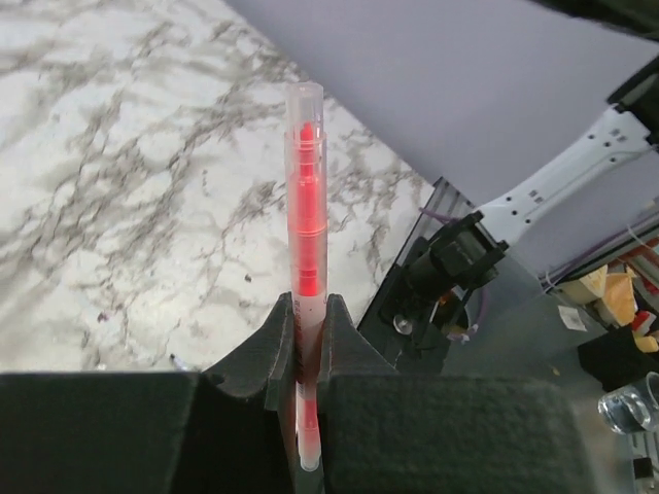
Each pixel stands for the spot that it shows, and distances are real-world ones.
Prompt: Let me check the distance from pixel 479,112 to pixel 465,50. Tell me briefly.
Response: Just about 10.7 cm.

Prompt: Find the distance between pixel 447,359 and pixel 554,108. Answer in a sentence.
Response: I get 45.3 cm.

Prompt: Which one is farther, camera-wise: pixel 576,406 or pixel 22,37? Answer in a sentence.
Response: Pixel 576,406 is the more distant one.

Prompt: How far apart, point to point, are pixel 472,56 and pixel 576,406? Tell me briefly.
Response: Approximately 60.4 cm.

